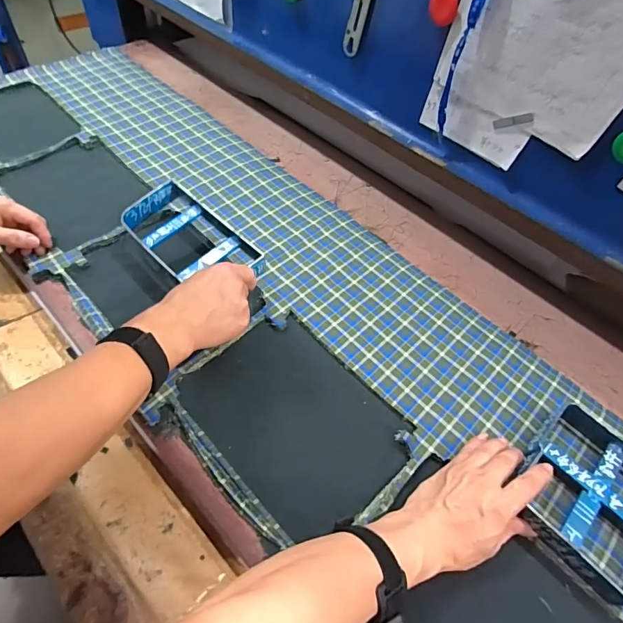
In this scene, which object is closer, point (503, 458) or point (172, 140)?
point (503, 458)

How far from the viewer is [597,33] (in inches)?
16.78

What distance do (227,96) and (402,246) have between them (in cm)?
55.5

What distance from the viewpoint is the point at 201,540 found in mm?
433

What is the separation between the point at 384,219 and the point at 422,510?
1.544 feet

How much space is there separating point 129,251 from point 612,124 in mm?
641

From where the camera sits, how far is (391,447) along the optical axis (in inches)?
18.57

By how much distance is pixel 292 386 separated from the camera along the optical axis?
1.661 feet

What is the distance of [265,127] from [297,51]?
6.55 inches

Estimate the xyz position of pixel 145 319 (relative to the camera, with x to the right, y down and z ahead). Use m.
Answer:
(-0.163, 0.008, 0.392)

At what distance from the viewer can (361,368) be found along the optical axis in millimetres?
524

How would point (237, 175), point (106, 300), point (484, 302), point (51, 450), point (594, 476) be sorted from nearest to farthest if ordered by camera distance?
point (51, 450)
point (594, 476)
point (106, 300)
point (484, 302)
point (237, 175)

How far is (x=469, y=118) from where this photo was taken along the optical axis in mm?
566

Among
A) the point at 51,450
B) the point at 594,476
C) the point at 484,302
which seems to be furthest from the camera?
the point at 484,302

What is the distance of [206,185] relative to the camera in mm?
693

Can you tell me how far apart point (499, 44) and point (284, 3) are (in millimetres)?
390

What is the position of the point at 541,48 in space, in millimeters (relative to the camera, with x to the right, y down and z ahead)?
(261, -299, 461)

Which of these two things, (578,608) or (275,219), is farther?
(275,219)

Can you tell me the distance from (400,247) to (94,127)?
0.621 meters

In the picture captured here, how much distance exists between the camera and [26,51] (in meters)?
1.864

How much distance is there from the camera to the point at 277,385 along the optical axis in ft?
1.656

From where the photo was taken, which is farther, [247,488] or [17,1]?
[17,1]

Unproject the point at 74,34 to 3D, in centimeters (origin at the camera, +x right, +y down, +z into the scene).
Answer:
(-114.6, -133.5, 190.1)
